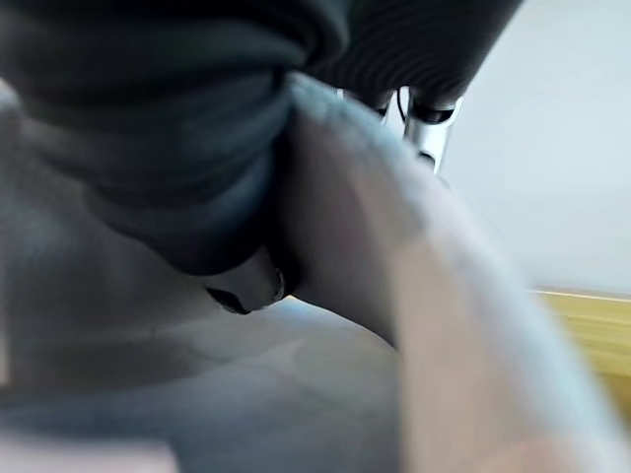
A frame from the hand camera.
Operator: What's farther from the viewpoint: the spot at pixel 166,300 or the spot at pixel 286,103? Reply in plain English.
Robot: Looking at the spot at pixel 166,300 and the spot at pixel 286,103, the one further back is the spot at pixel 166,300.
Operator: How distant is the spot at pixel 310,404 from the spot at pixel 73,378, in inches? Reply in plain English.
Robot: Going straight from the spot at pixel 73,378 to the spot at pixel 310,404 covers 4.1 inches.
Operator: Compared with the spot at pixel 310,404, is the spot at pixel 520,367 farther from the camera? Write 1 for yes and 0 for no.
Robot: 0
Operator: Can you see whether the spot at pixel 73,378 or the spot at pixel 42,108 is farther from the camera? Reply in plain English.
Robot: Depth comparison of the spot at pixel 73,378 and the spot at pixel 42,108: the farther is the spot at pixel 73,378.
